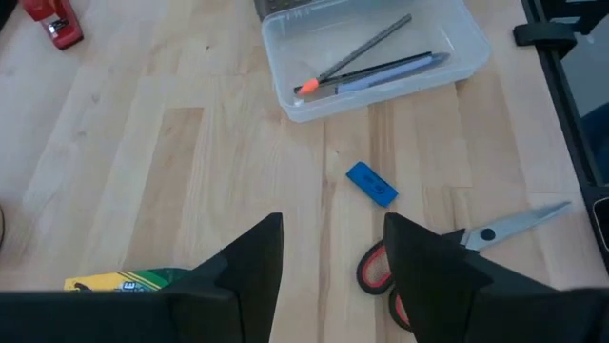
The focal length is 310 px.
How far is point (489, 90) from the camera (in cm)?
32.1
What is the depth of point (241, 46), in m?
0.39
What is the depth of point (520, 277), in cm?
6.2
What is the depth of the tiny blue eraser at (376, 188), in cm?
29.2
